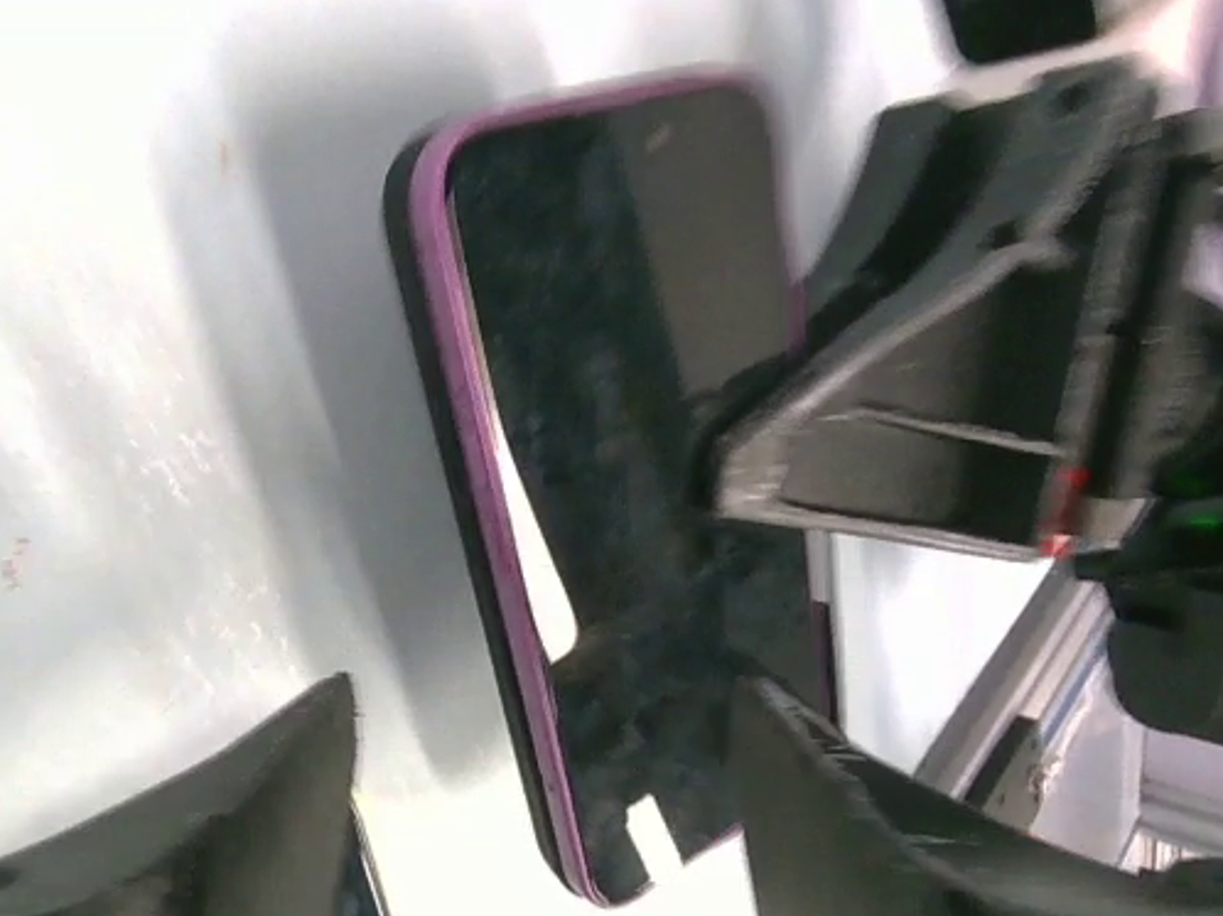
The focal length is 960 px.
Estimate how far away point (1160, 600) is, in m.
0.265
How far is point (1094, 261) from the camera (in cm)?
19.3
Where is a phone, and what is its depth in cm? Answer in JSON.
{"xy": [588, 239], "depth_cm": 15.7}
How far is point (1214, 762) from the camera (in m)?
0.666
